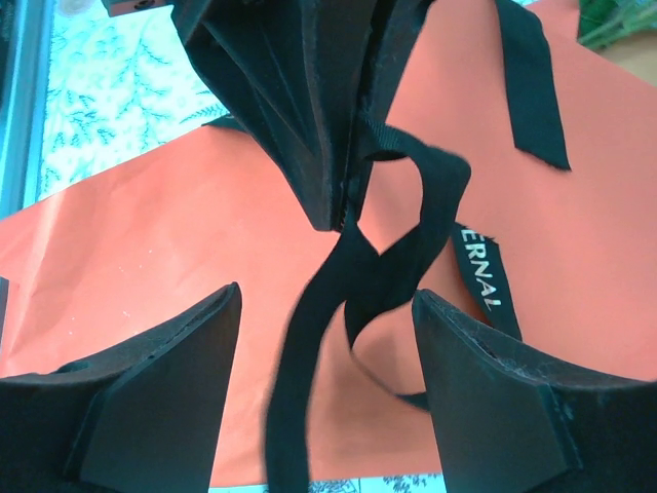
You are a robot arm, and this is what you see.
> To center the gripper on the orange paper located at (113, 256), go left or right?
left
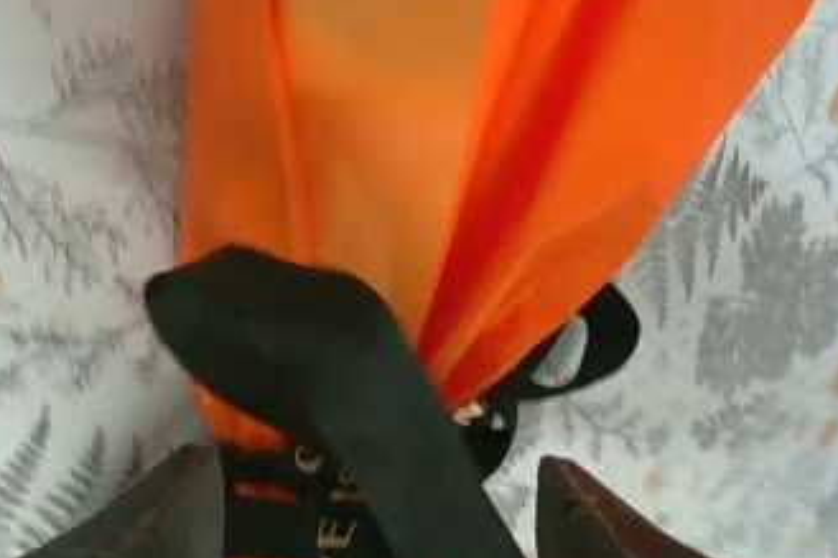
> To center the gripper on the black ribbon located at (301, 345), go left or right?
left
